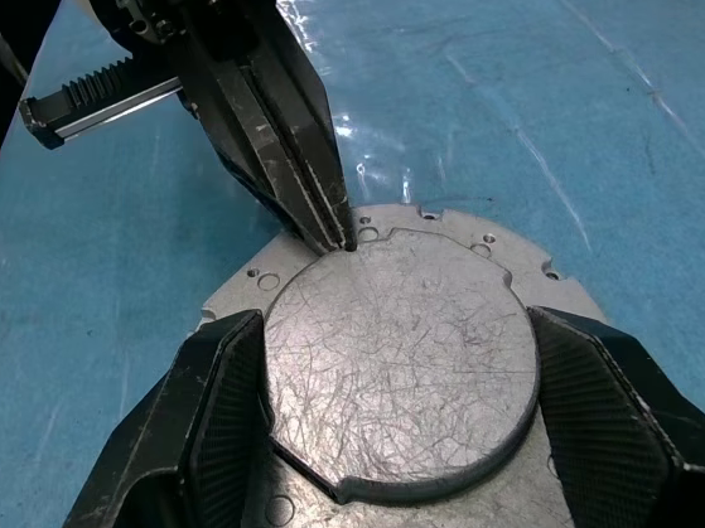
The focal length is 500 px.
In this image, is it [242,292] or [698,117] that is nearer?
[242,292]

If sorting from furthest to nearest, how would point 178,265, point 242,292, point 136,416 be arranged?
1. point 178,265
2. point 242,292
3. point 136,416

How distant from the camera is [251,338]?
0.300 feet

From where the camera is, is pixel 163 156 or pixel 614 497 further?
pixel 163 156

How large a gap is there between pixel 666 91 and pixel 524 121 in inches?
2.34

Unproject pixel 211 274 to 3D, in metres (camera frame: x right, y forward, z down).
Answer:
(-0.049, 0.170, 0.004)

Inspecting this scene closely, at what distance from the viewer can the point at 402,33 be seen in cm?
26.4

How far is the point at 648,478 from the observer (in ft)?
0.204

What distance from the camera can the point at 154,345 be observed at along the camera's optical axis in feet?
0.505

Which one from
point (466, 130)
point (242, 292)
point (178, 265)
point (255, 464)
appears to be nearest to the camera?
point (255, 464)

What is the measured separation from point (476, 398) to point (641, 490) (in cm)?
2.9

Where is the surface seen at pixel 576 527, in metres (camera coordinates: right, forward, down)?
(0.036, 0.079, 0.042)

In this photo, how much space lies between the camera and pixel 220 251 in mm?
177

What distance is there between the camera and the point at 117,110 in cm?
14.2

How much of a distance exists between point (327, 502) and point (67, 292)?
13.6cm

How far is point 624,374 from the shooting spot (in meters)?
0.071

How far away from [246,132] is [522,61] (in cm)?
17.0

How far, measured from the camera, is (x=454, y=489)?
0.266 feet

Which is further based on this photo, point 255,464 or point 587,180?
point 587,180

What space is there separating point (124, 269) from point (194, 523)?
5.33 inches

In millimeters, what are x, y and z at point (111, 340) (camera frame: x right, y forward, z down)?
(-78, 157, 25)

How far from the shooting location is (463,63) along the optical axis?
0.784ft

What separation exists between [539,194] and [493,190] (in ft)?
0.051
